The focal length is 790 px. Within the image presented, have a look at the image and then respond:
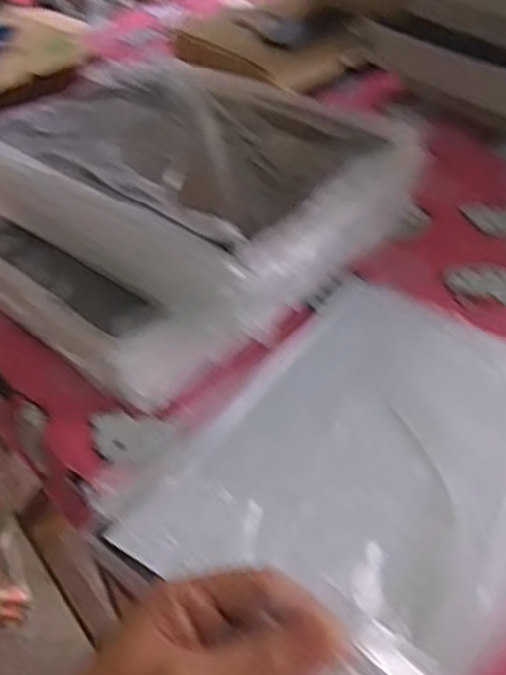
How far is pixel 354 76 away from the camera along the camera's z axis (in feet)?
4.04

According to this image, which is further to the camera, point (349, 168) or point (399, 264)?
point (399, 264)

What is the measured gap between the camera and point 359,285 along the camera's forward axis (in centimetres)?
83.1

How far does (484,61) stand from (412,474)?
2.113ft

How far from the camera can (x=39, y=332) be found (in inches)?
29.20

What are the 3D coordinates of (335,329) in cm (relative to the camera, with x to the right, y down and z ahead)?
(8.0, -0.9, 78.0)

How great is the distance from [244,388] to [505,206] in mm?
440

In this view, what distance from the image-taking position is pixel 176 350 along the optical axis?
697mm

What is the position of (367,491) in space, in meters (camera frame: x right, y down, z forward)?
(0.091, 0.122, 0.655)

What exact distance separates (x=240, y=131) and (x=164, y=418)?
319 mm

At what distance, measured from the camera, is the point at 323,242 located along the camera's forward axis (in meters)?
0.74

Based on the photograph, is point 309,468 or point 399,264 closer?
point 309,468

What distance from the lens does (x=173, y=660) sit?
0.940 feet

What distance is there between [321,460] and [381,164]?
0.967 feet

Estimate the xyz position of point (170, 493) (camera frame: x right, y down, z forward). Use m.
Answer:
(-0.066, 0.123, 0.641)

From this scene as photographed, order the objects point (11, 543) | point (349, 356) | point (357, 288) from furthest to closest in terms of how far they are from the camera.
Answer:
point (11, 543) > point (357, 288) > point (349, 356)

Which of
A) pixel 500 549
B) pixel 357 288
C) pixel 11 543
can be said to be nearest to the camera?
pixel 500 549

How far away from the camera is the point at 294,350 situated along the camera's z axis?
0.76 meters

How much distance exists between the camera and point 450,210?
37.16 inches

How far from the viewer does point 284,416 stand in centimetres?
70.8

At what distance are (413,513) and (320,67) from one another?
2.678ft

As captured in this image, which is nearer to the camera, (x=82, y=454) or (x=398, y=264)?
(x=82, y=454)

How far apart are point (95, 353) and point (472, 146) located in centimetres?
63.1
